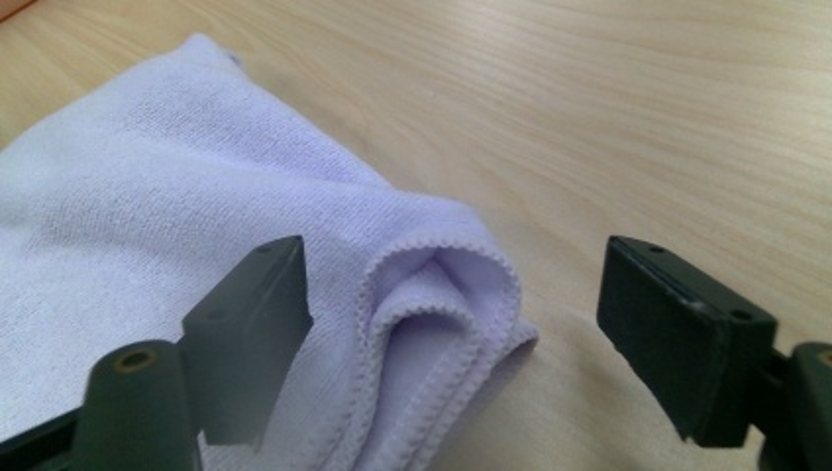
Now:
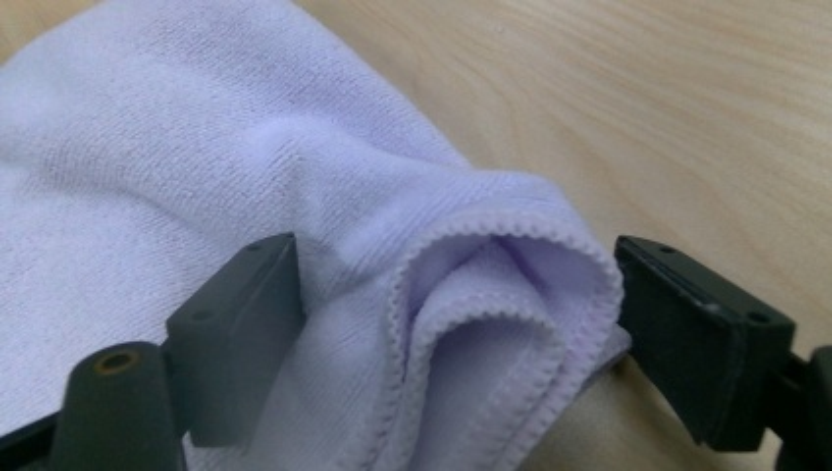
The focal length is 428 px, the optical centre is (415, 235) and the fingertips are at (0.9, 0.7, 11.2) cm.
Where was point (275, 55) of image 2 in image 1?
[241, 127]
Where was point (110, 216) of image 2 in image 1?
[104, 261]
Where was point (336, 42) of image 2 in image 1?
[291, 113]
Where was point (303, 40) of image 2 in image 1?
[263, 114]
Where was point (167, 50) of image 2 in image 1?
[151, 126]
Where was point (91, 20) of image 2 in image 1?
[86, 105]
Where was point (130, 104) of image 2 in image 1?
[117, 164]
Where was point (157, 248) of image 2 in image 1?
[144, 282]
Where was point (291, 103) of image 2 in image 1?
[255, 162]
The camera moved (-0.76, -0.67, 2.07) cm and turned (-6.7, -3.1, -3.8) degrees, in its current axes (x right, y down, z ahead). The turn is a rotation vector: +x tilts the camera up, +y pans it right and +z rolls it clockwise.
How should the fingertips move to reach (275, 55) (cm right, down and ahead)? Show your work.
Same point in image 1: (241, 127)
Lens distortion: small
Corrected for the turn = (241, 127) rotated by (6.7, 3.1, 3.8) degrees = (271, 64)
Parallax in y = 64 - 55 = 9 px, too small to triangulate
Depth by eye ≈ 11.9 cm
Right of the camera = (x - centre x) * depth / focal length = (275 - 415) * 11.9 / 428 = -3.9 cm
Down from the camera = (y - centre y) * depth / focal length = (55 - 235) * 11.9 / 428 = -5.0 cm
From the fingertips = (right, down, depth) - fingertips = (-3.9, -5.0, 11.9) - (0.9, 0.7, 11.2) = (-4.8, -5.7, 0.7) cm
Between the fingers? no
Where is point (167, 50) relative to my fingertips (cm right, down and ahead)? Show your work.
Same point in image 1: (151, 126)
Lens distortion: small, but the point shifts too little to triangulate reliably
Depth by eye ≈ 11.7 cm
Right of the camera = (x - centre x) * depth / focal length = (167 - 415) * 11.7 / 428 = -6.8 cm
Down from the camera = (y - centre y) * depth / focal length = (50 - 235) * 11.7 / 428 = -5.1 cm
From the fingertips = (right, down, depth) - fingertips = (-6.8, -5.1, 11.7) - (0.9, 0.7, 11.2) = (-7.7, -5.8, 0.5) cm
Between the fingers? no
